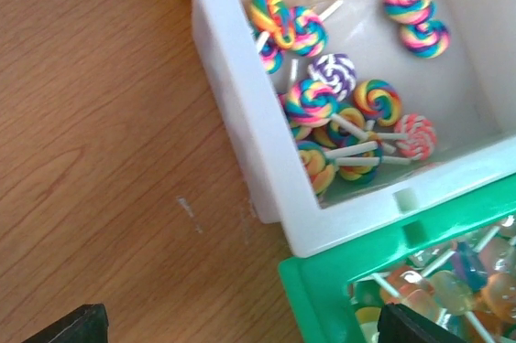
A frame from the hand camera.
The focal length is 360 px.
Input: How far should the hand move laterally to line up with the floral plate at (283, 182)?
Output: No floral plate visible.
Input: Find the green bin and give the pixel.
Output: (318, 316)
